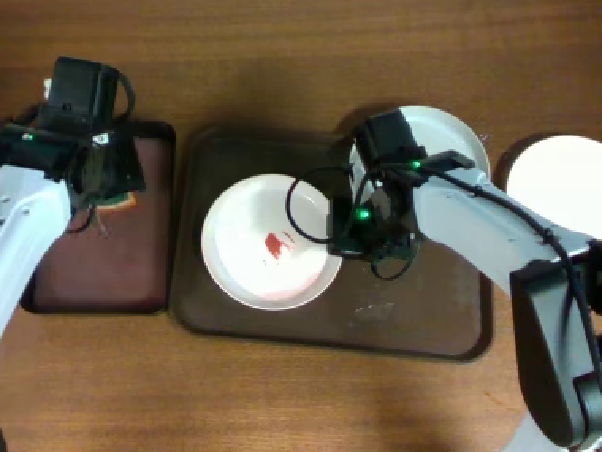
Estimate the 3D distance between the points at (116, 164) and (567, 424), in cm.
48.3
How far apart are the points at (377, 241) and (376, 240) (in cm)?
0.4
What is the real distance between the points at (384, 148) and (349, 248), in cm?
13.9
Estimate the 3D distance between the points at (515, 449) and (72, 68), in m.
0.508
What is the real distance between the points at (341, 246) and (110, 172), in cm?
28.0
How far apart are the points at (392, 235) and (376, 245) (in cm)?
3.0
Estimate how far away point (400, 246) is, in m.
0.849
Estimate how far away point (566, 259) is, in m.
0.498
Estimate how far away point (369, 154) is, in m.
0.773
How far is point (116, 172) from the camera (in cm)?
75.3
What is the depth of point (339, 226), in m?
0.835
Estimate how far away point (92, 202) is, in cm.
75.9
